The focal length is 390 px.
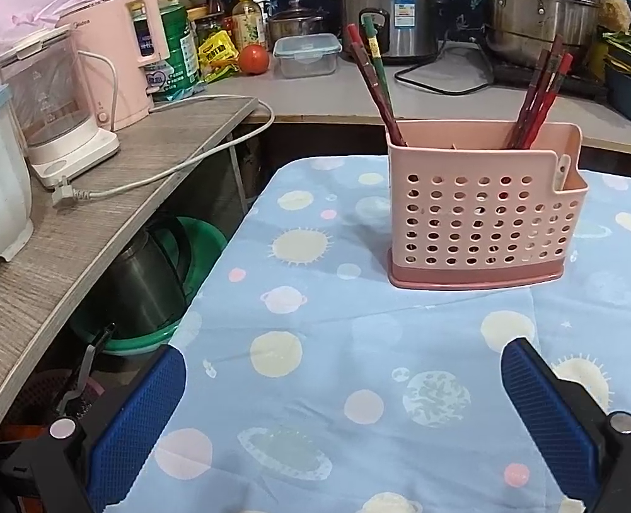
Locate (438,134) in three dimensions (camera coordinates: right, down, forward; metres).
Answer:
(0.110, -0.109, 0.325)

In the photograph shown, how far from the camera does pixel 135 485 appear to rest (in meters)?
0.241

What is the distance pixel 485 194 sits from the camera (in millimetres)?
292

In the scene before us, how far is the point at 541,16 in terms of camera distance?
0.559 m

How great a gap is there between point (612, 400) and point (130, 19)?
84.9 centimetres

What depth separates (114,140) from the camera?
512 millimetres

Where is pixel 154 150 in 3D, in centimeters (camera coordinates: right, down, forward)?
(-23.9, -15.1, 52.0)

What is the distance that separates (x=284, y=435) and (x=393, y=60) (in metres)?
0.815

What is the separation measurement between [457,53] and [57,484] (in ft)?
3.720

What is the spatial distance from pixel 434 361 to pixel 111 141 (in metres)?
0.523

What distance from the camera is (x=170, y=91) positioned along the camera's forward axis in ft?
2.435

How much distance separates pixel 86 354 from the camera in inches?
18.99

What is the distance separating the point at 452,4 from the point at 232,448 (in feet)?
3.897

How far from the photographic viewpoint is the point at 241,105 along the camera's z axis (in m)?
0.619

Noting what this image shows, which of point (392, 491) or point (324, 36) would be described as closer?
point (392, 491)

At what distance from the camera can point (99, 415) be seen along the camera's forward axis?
7.5cm

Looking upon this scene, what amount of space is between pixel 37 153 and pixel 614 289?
2.579 feet

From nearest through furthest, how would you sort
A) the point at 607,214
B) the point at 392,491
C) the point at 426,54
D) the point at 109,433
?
the point at 109,433
the point at 392,491
the point at 607,214
the point at 426,54

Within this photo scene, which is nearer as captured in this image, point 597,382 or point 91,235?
point 597,382

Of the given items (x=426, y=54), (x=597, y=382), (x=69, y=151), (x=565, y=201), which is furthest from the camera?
(x=426, y=54)

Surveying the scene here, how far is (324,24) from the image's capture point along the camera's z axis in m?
0.956

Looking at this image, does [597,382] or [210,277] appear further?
[210,277]

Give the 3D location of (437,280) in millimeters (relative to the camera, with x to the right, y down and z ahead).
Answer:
(117, 24, 360)
